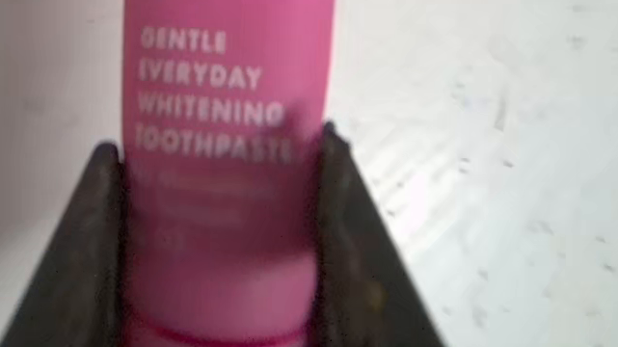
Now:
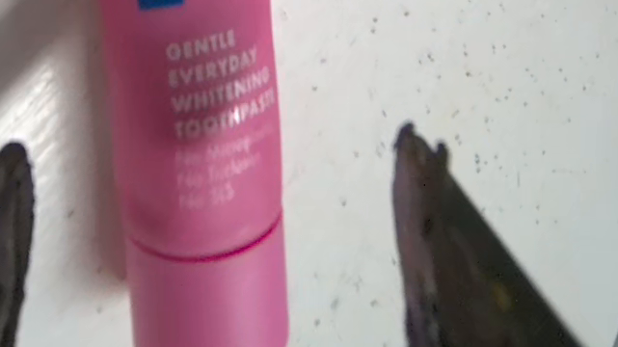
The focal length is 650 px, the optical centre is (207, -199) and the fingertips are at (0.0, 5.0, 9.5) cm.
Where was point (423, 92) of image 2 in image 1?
[539, 266]
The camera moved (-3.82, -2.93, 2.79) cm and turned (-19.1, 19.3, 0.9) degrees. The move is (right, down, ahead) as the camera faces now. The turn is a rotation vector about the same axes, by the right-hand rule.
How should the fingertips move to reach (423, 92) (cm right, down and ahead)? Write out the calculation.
Same point in image 1: (539, 266)
Lens distortion: small
With the camera's turn undone = (539, 266) rotated by (19.1, -19.3, -0.9) degrees = (271, -36)
Shift in x = 271 - 423 = -152 px
Pixels from centre = 271 - 207 = 64 px
Depth = (focal length · move right - pixels from centre · move ahead) / shift = (650 · (-3.82) - 64 · 2.79) / (-152) = (-2483 - 178.56) / (-152) = -2661.56 / (-152) = 17.5 cm
Right of the camera ≈ 5.8 cm
Down from the camera ≈ 7.3 cm
From the fingertips = (right, down, depth) - fingertips = (5.8, 7.3, 17.5) - (0.0, 5.0, 9.5) = (5.8, 2.3, 8.0) cm
Between the fingers? no
